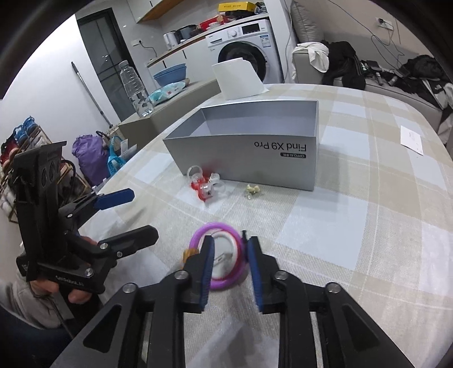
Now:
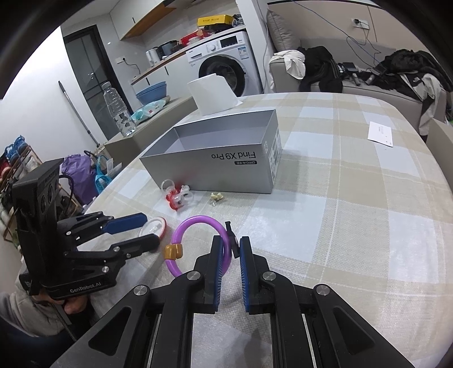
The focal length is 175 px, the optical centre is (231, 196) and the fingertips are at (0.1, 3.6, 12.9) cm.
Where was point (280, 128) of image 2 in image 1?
[319, 121]
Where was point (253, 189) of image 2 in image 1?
[293, 184]
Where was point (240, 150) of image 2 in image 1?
[290, 140]
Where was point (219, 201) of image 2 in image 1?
[256, 194]
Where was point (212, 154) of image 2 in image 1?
[255, 141]
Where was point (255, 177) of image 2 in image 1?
[299, 172]
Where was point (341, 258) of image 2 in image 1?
[381, 267]
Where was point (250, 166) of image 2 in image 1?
[297, 159]
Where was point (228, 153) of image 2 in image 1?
[275, 143]
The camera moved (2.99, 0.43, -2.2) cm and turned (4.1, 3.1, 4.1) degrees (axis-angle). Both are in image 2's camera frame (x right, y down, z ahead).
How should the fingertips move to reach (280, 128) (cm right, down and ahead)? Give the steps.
Same point in image 1: (319, 121)
Lens distortion: too large to triangulate
Estimated depth ≈ 30.1 cm
Right of the camera ≈ 9.2 cm
Down from the camera ≈ -12.8 cm
Offset = (right, down, depth) − fingertips = (9.2, -12.8, 30.1) − (0.1, 3.6, 12.9) = (9.1, -16.4, 17.2) cm
Between the fingers? no
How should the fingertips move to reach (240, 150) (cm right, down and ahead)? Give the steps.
Same point in image 1: (290, 140)
Lens distortion: too large to triangulate
Estimated depth ≈ 16.3 cm
Right of the camera = (x − centre x) × depth ÷ focal length = (240 − 231) × 16.3 ÷ 175 = 0.8 cm
Down from the camera = (y − centre y) × depth ÷ focal length = (150 − 196) × 16.3 ÷ 175 = -4.3 cm
Offset = (right, down, depth) − fingertips = (0.8, -4.3, 16.3) − (0.1, 3.6, 12.9) = (0.7, -7.9, 3.4) cm
Between the fingers? no
